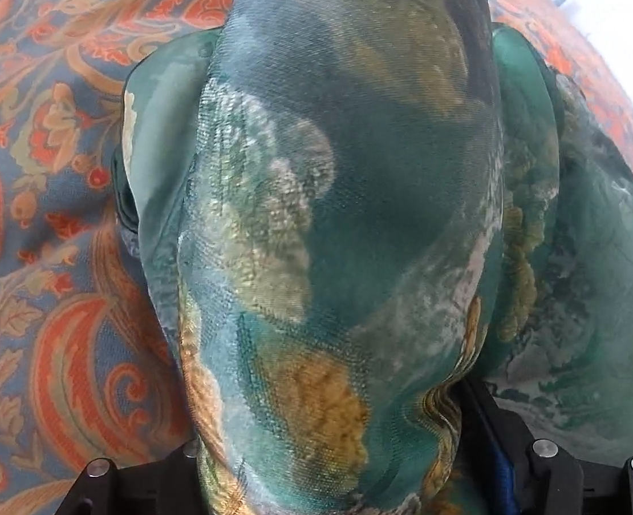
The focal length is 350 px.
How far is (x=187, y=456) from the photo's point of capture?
6.9cm

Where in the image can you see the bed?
(13, 209)

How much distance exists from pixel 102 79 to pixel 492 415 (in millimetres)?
198

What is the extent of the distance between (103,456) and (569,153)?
19.7 centimetres

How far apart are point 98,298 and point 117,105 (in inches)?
3.41

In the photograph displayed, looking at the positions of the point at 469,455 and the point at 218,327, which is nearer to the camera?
the point at 218,327

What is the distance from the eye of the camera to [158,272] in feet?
0.294

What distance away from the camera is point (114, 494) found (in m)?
0.056

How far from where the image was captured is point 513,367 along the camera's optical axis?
105mm

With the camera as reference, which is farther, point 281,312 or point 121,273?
point 121,273

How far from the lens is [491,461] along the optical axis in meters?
0.067

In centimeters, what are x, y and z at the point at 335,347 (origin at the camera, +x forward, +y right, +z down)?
(4.9, 0.3, 1.3)

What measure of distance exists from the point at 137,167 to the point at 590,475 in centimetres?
14.6

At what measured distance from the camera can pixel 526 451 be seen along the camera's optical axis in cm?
6.2

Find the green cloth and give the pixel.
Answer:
[344, 232]

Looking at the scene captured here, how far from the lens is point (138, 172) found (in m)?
0.090

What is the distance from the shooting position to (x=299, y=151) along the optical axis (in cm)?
4.8

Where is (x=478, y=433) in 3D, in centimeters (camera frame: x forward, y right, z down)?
(7.6, 4.2, 4.6)
